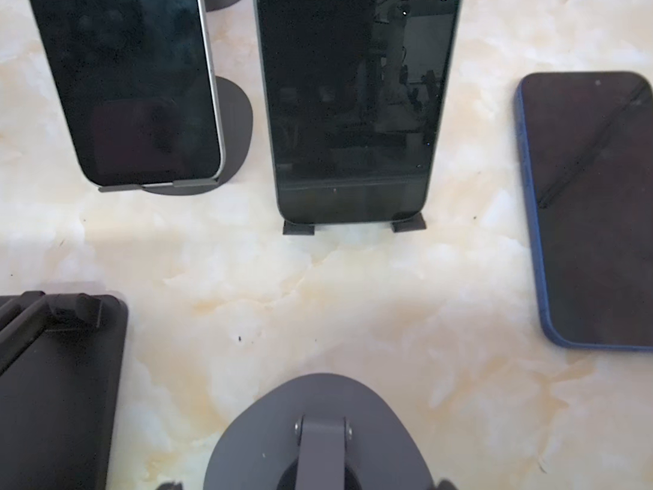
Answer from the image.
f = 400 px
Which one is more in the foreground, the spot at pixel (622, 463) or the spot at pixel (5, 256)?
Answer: The spot at pixel (622, 463)
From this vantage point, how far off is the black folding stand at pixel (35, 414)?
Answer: Approximately 18.2 cm
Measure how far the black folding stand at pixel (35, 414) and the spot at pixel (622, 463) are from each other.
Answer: Approximately 26.9 cm
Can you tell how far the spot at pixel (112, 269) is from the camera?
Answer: Approximately 21.5 cm
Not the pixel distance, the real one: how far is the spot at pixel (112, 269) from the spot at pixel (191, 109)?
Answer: Approximately 9.5 cm
